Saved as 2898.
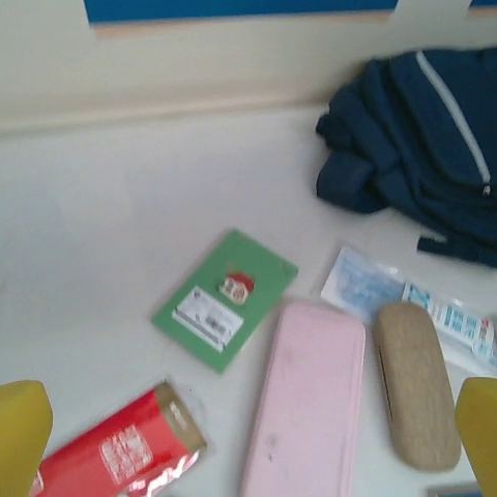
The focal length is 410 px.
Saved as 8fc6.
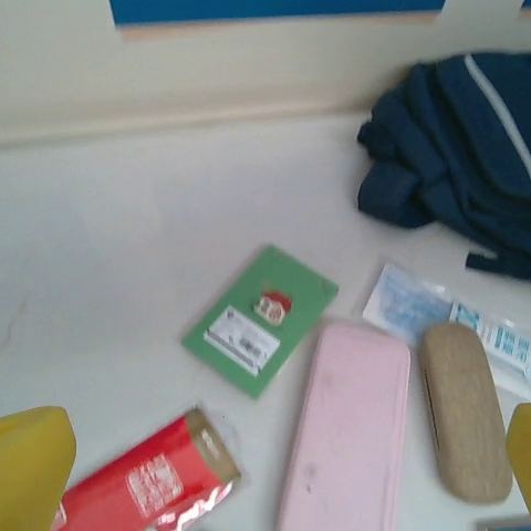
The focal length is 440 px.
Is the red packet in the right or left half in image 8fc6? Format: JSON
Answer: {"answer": "left"}
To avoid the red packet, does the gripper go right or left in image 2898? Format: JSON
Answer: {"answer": "right"}
